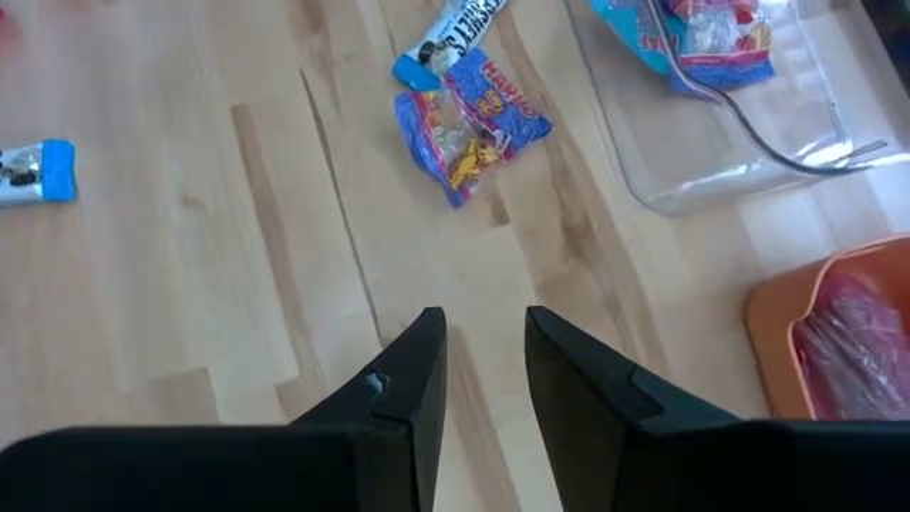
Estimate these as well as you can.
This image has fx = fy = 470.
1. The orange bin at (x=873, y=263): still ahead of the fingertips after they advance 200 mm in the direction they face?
Nope.
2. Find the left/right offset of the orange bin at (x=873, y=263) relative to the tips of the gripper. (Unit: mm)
209 to the right
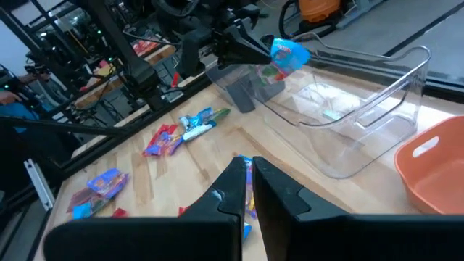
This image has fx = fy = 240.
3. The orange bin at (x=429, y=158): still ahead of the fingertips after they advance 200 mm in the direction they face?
Nope.
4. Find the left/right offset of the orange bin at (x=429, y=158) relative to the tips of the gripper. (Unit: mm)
201 to the right
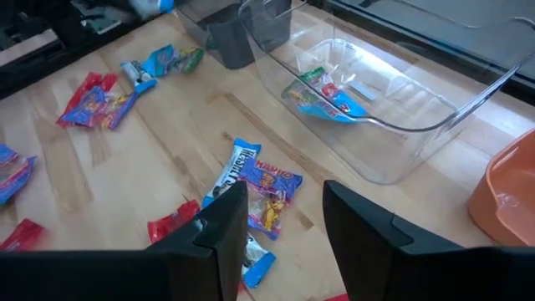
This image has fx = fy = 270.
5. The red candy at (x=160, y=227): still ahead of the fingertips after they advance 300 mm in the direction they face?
Nope.
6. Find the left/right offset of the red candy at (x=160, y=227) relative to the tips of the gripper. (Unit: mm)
123 to the left
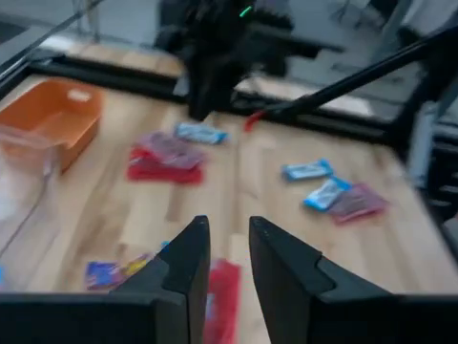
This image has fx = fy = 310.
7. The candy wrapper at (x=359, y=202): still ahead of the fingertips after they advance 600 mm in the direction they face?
Nope.
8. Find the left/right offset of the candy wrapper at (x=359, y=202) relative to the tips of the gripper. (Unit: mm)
230 to the right
